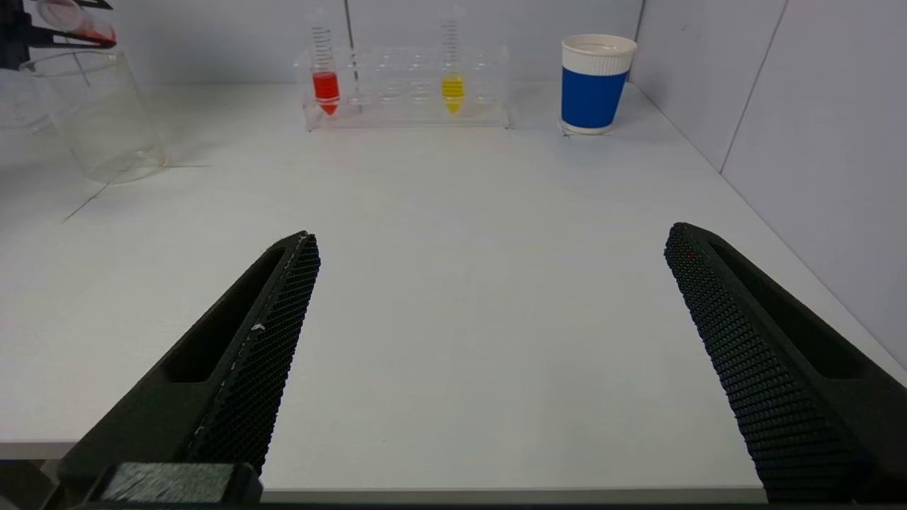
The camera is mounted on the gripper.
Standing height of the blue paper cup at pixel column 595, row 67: 3.5in
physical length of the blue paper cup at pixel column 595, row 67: 4.4in
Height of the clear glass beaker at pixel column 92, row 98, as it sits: 4.1in
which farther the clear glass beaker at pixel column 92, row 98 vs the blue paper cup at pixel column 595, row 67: the blue paper cup
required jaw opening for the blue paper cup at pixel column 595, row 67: 2.5in
